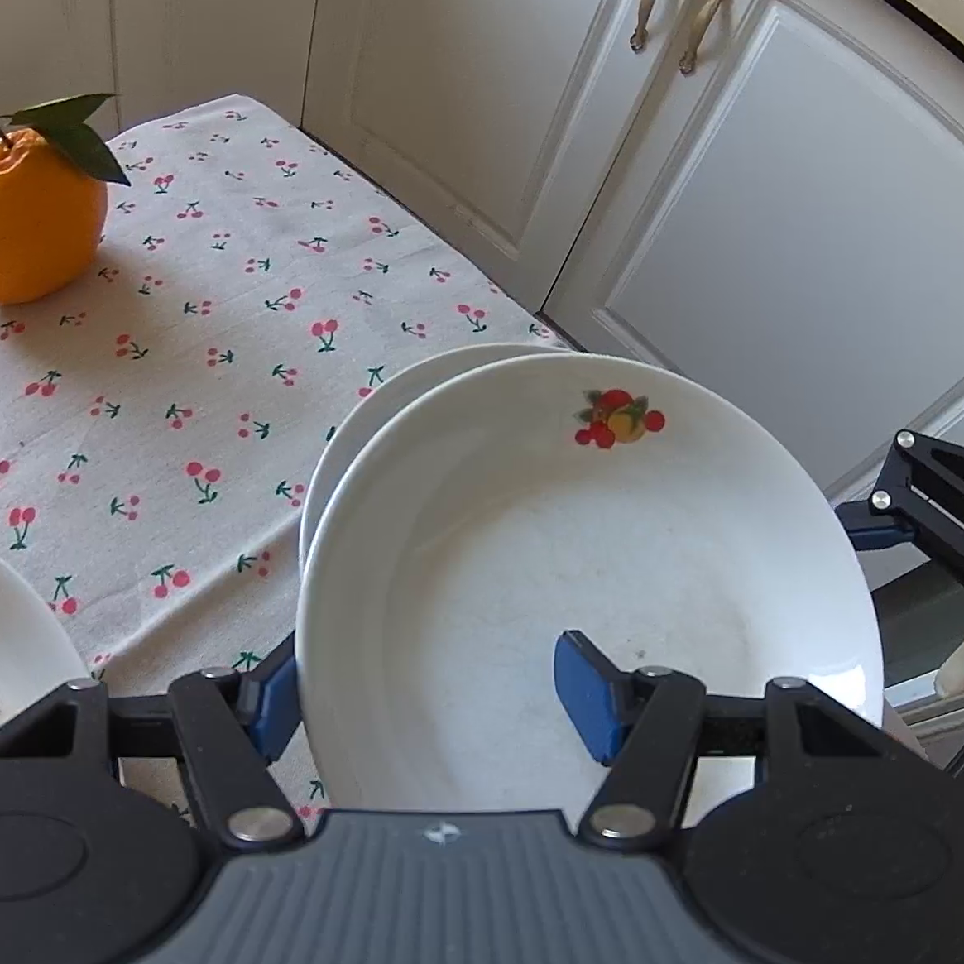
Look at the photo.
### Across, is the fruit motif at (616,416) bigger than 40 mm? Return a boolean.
false

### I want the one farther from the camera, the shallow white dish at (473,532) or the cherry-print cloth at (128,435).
cherry-print cloth

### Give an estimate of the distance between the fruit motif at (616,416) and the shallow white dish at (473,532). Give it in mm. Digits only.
59

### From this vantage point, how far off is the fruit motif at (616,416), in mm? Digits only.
184

